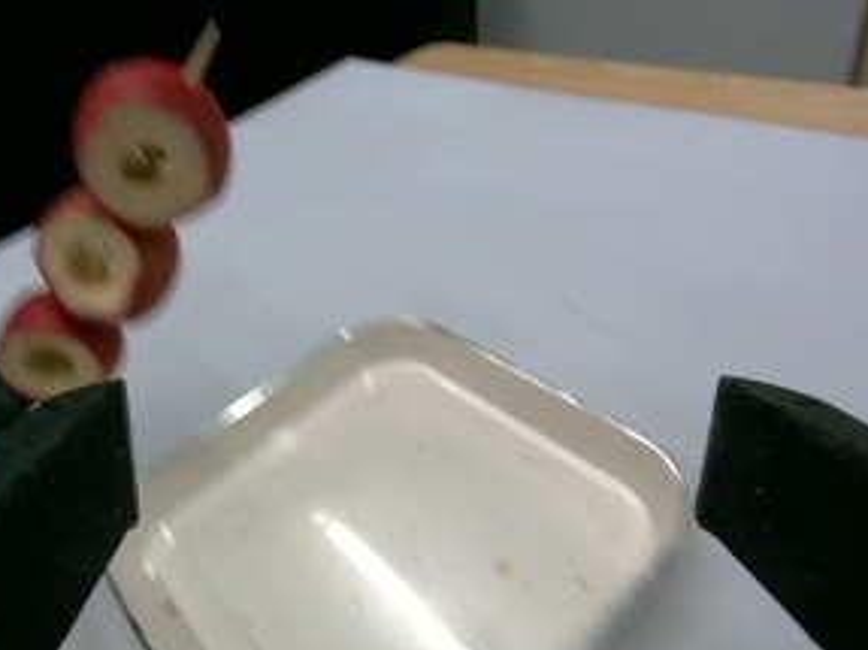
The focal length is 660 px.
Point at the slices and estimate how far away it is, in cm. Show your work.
Pixel: (113, 258)
Opposite edges: (38, 234), (166, 288)
Apparent size = sqrt((166 - 38)^2 + (288 - 234)^2) = 139 px
Physical size: about 3.0 cm
Depth = focal length * physical size / apparent size = 660 * 3.0 / 139 = 14.2 cm
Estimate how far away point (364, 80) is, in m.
0.561
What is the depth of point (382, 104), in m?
0.509
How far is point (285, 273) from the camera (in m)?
0.358
